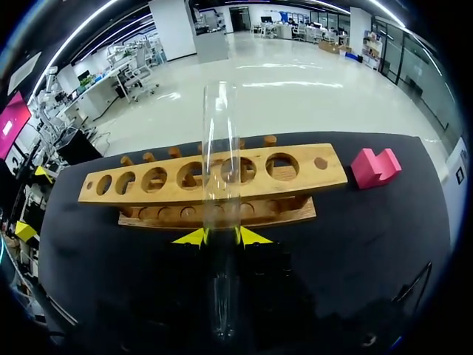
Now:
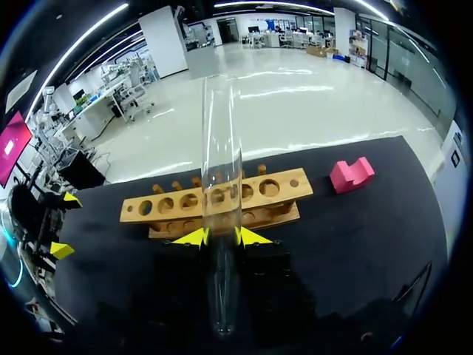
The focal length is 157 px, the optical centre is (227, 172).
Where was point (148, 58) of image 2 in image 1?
[156, 40]
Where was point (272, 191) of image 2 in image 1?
[286, 172]
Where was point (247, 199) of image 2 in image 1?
[247, 183]
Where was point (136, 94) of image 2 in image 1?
[141, 75]
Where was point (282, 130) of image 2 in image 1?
[289, 120]
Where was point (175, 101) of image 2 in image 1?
[181, 84]
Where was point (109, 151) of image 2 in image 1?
[110, 131]
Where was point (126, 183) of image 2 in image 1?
[107, 159]
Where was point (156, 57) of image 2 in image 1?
[164, 40]
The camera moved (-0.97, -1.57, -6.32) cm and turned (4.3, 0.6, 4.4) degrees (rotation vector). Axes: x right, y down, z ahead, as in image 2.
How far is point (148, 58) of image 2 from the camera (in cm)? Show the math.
In image 1: (156, 40)
Lens distortion: too large to triangulate
Depth ≈ 342.6 cm
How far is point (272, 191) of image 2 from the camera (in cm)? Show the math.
In image 1: (286, 172)
Lens distortion: small
Without the rotation = (286, 172) rotated by (-4.3, -0.6, -4.4) degrees = (285, 179)
Disparity in x = 285 - 272 = 13 px
Pixels from centre = 285 - 227 = 58 px
Depth = (focal length × move right - pixels from centre × move ahead) / disparity = (157 × (-0.97) - 58 × (-6.32)) / 13 = (-152.29 - (-366.56)) / 13 = 214.27 / 13 = 16.5 cm
